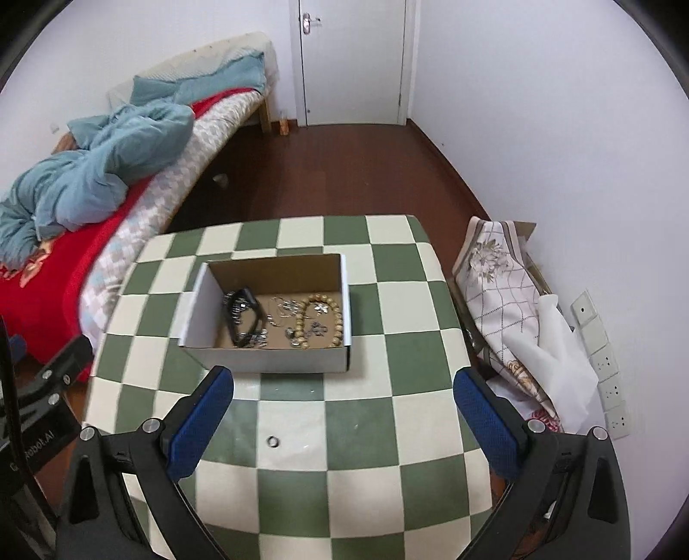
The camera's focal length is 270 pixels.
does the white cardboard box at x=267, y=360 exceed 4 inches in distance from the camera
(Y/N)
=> Y
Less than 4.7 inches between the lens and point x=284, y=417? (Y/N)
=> N
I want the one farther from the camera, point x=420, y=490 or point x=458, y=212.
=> point x=458, y=212
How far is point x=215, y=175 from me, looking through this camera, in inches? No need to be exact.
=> 55 inches
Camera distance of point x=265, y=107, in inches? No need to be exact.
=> 67 inches
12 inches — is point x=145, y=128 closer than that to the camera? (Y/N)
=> N
